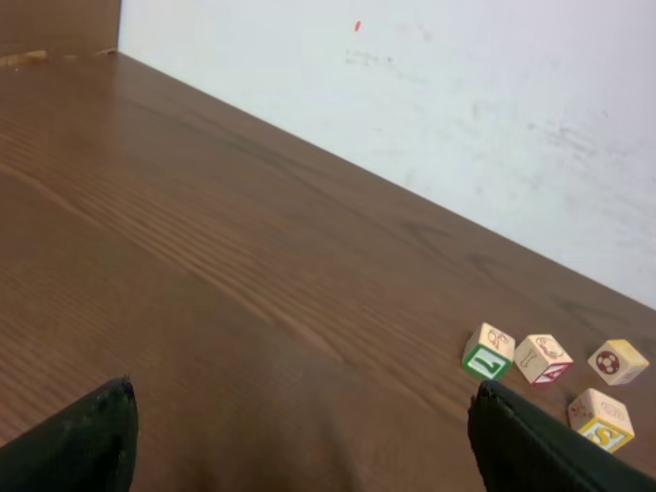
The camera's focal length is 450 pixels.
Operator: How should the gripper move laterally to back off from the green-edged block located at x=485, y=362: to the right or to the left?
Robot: Left
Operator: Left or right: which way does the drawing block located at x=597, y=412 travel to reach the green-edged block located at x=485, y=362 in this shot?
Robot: Left
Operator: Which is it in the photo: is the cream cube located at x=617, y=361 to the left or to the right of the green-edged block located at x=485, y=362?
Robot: Right
